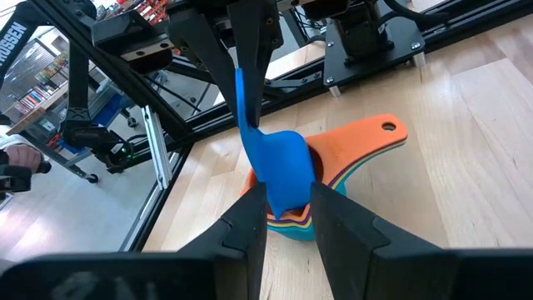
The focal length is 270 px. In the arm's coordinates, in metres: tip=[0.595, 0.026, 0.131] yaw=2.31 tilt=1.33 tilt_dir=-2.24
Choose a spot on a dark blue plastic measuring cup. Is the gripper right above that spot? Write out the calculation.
Dark blue plastic measuring cup: pixel (279, 171)
Where the gripper would land: below the picture
Offset right in the picture ≈ -0.023 m
Offset up in the picture ≈ 0.059 m
Picture right, in the arm's axes = (cos(yaw), sin(yaw)) = (cos(2.31), sin(2.31)) = (-0.674, 0.739)
Picture up, in the arm's axes = (-sin(yaw), cos(yaw)) = (-0.739, -0.674)
Move = offset right * picture right + offset up * picture up = -0.023 * (-0.674, 0.739) + 0.059 * (-0.739, -0.674) = (-0.028, -0.057) m
Goal = tip + move = (0.595, 0.026) + (-0.028, -0.057) = (0.567, -0.031) m
Distance to move = sqrt((-0.028)^2 + (-0.057)^2) = 0.064 m
Lined up (within 0.02 m)? 0.064 >= 0.02, so no
